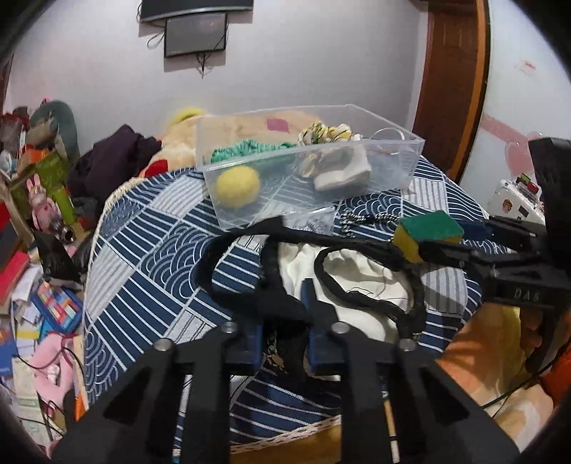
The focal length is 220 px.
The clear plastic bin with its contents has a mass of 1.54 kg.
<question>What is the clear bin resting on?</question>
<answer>It is resting on a dark blue and white patterned cover.</answer>
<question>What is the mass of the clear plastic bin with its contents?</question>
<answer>1.54 kg</answer>
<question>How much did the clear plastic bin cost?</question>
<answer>Can't tell from the photo.</answer>
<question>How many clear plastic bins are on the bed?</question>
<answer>There is one clear plastic bin.</answer>
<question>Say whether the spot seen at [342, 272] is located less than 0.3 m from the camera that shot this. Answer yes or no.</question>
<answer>Yes</answer>
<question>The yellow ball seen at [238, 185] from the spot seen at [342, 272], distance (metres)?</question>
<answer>Looks like 0.109 m.</answer>
